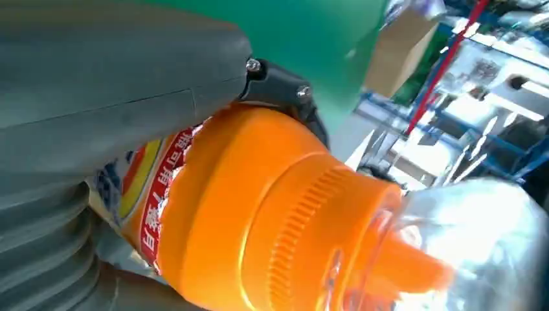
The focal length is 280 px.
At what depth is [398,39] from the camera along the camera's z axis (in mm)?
784
